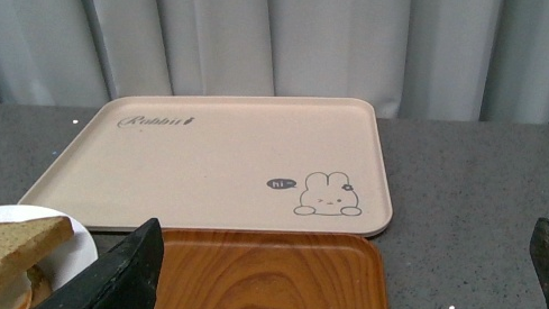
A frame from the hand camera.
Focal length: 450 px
How far to the left or right of where the gripper is pointing is the plate @ (74, 253)?
A) right: 0.200 m
B) left: 0.200 m
B)
wrist view, fingers at the plate @ (74, 253), up or down?
A) up
B) down
B)
Along the gripper's pointing direction, how far is the fingertip plane from the plate @ (74, 253)?
A) 0.625 m
B) 0.195 m
C) 0.424 m
D) 0.288 m
B)
